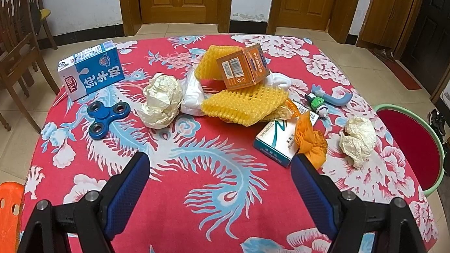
Pick the larger one by real-world size: the blue milk carton at column 93, row 69 or the orange box at column 244, row 67.
[a] the blue milk carton
[b] the orange box
a
Hey, how would you shift the blue milk carton at column 93, row 69 so it ends up where the blue fidget spinner at column 103, row 114 is? Use the camera's left/right, up/down and forward/back.
[a] 2 inches left / 3 inches down / 1 inch back
[b] 2 inches right / 3 inches up / 1 inch back
[c] 2 inches right / 3 inches down / 1 inch back
[d] 2 inches left / 3 inches up / 1 inch back
c
To reach the orange box at column 244, row 67, which vertical direction in the picture must the blue fidget spinner travel?
[a] up
[b] down
a
Looking from the orange box at column 244, row 67 in the image, is the red flowered cloth at column 220, row 227 up or down?
[a] down
[b] up
a
Where the blue milk carton at column 93, row 69 is the reference, is the red flowered cloth at column 220, row 227 right or left of it in the photo?
[a] right
[b] left
a
To end up at the blue milk carton at column 93, row 69, does the red flowered cloth at column 220, row 227 have to move farther from the camera or closer to it?
[a] closer
[b] farther
b
Could you check if the blue milk carton at column 93, row 69 is to the left or right of the orange box at column 244, row 67 in this image?
[a] right
[b] left
b
